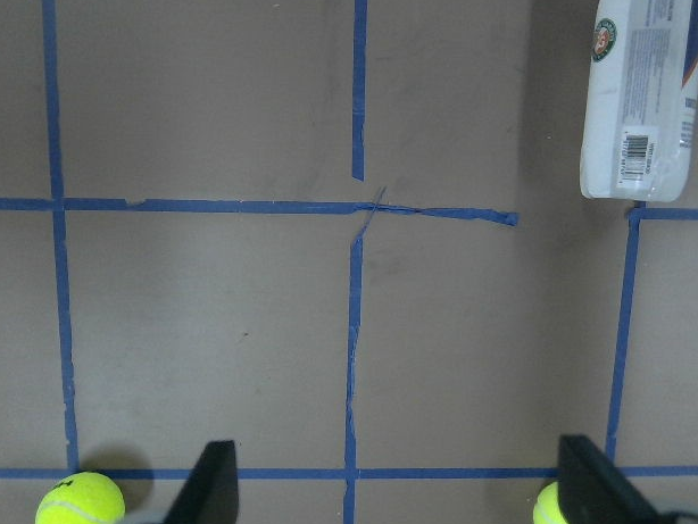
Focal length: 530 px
Q: Which of the two, the tennis ball bucket seen at [644, 92] or the table seen at [217, 325], is further from the camera?
A: the table
Q: What's the z-distance of the point at [268, 499] from the camera in centimeters?
A: around 47.4 cm
Q: Estimate depth: the point at [3, 250]. Use centimeters.
A: around 43.2 cm
Q: The point at [330, 272] — depth in centimeters?
A: around 44.3 cm
Q: How far does the camera sit from the point at [692, 400] in centimeters?
A: around 47.3 cm
Q: Work out how far the point at [6, 155] is from the camera's viewpoint. Use centimeters.
A: around 42.0 cm
